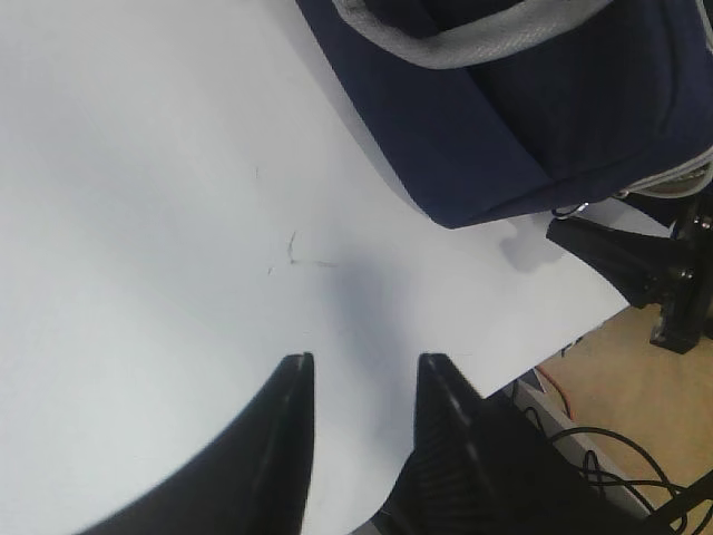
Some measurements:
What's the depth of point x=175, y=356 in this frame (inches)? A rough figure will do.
It's 14 in away.
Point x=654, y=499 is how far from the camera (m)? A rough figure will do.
Close to 0.65 m.
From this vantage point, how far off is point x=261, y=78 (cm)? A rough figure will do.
About 36 cm from the camera.
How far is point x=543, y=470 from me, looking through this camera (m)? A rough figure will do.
Point x=543, y=470 sits about 0.07 m away.
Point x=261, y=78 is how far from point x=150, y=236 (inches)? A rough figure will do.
Just about 5 in.
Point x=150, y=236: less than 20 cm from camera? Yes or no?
No
